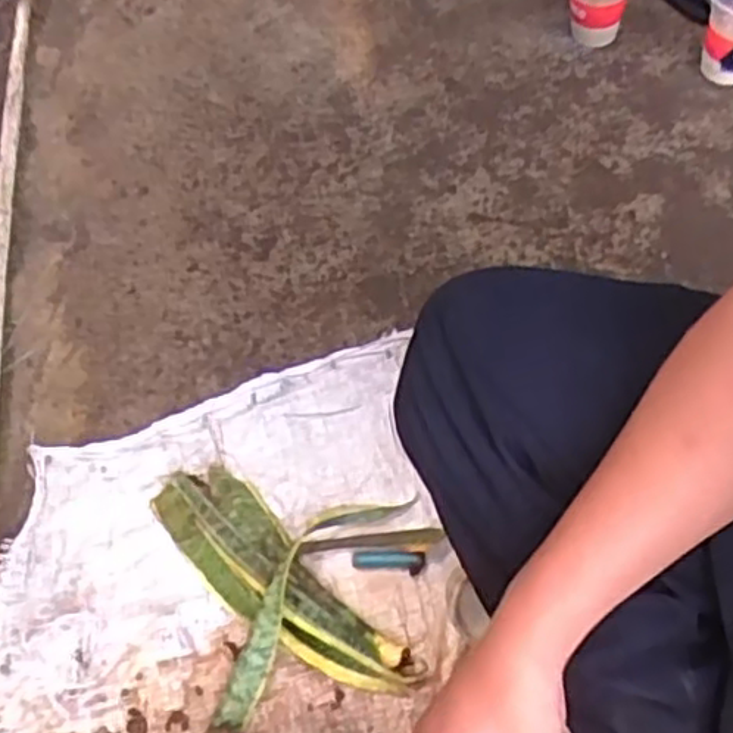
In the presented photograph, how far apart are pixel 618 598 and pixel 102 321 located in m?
0.658

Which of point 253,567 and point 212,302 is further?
point 212,302

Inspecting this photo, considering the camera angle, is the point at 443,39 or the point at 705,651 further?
the point at 443,39

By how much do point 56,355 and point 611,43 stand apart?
0.790 metres

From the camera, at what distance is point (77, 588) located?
2.518 ft

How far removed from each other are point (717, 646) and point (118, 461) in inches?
21.84

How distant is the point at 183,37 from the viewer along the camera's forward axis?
3.847 feet

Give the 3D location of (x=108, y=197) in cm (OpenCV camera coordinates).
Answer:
(-30.7, -20.2, 103.7)

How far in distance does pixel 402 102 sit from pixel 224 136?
22.6 cm

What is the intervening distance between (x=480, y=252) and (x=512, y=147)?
17.2 cm

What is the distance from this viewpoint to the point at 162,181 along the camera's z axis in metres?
1.028

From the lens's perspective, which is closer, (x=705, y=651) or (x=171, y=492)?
(x=705, y=651)

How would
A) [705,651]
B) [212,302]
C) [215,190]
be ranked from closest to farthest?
1. [705,651]
2. [212,302]
3. [215,190]

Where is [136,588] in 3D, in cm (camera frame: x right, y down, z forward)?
(-19.7, 19.0, 75.9)

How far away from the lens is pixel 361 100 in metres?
1.075

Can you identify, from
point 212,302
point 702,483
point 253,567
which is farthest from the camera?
point 212,302

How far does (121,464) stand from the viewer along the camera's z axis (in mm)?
832

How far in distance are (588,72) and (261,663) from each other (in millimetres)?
809

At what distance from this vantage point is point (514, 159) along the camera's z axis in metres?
1.001

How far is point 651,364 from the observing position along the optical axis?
1.620ft

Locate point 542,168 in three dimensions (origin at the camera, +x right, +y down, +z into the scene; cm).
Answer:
(20.5, -23.1, 98.6)

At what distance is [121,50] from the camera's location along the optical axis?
1166mm

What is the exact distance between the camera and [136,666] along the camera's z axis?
726 millimetres
